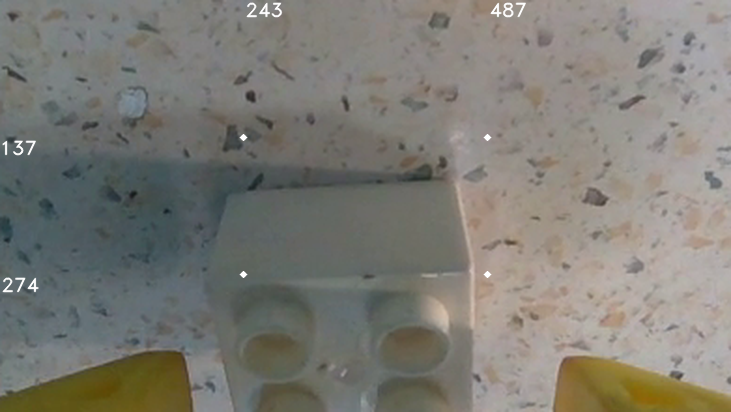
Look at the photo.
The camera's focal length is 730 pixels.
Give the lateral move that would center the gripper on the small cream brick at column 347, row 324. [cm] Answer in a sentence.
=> It comes to 0.3 centimeters to the left.
